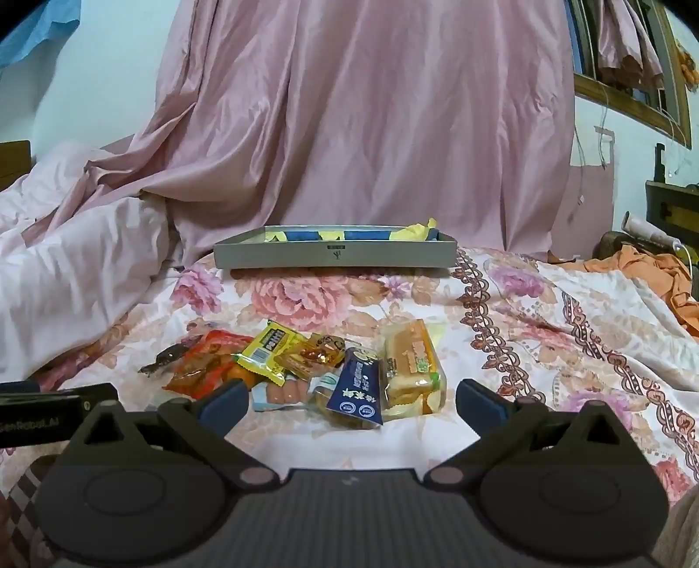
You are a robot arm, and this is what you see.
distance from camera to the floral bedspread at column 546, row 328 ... 0.411 meters.
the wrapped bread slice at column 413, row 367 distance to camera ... 0.280 meters.
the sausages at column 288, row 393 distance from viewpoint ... 0.302 meters.
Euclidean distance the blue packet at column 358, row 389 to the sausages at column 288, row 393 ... 0.080 meters.
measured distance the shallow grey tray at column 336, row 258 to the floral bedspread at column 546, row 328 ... 0.321 meters.
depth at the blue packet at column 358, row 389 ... 0.264 meters.
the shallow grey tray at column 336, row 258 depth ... 0.433 meters.
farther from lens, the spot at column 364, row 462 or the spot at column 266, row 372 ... The spot at column 266, row 372.
